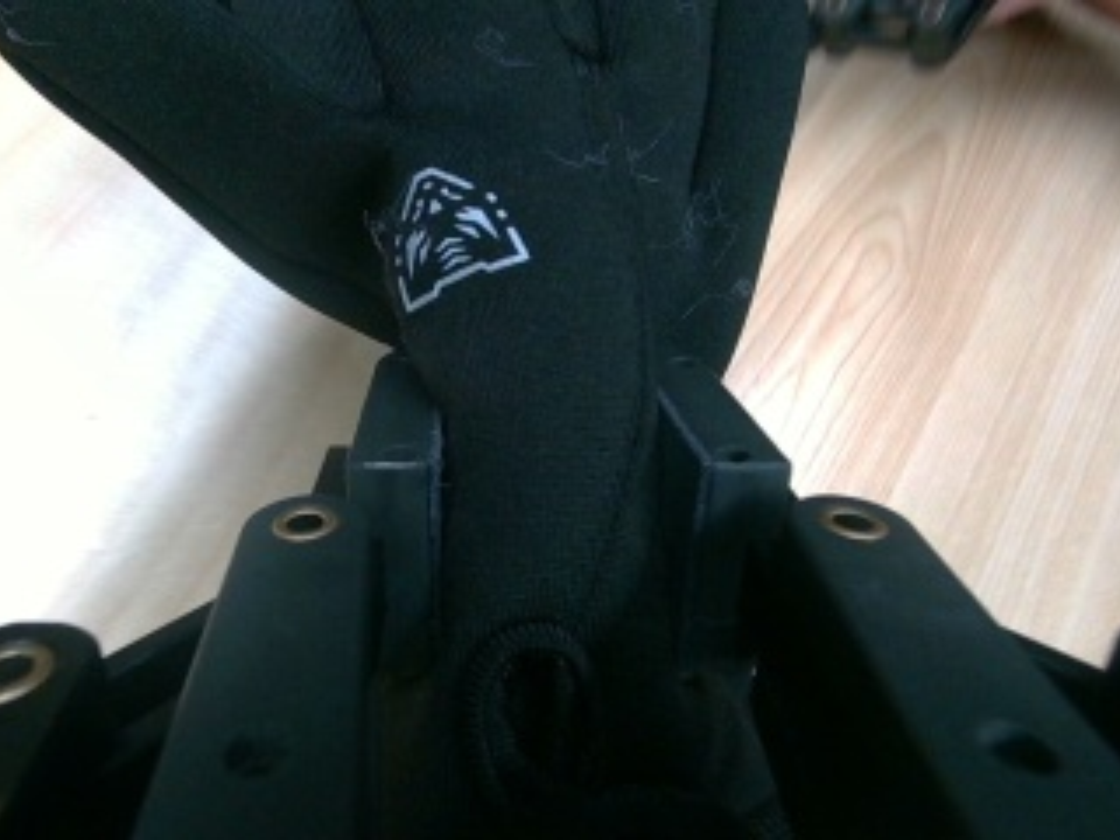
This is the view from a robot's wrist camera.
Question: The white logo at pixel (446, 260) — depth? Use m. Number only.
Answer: 0.093

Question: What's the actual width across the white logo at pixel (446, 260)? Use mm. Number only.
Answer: 16

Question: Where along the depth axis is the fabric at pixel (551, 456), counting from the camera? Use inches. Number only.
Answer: 3.4

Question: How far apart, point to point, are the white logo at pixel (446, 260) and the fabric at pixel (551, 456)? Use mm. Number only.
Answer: 27

